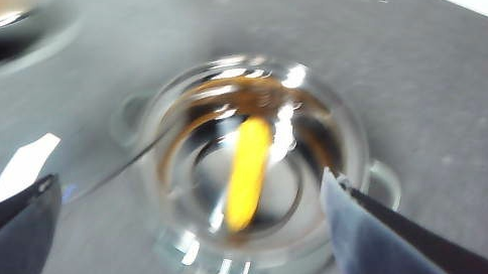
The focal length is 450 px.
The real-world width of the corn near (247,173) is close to 0.039 metres.
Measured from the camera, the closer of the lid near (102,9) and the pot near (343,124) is the pot.
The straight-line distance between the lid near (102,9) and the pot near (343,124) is 0.468 metres.
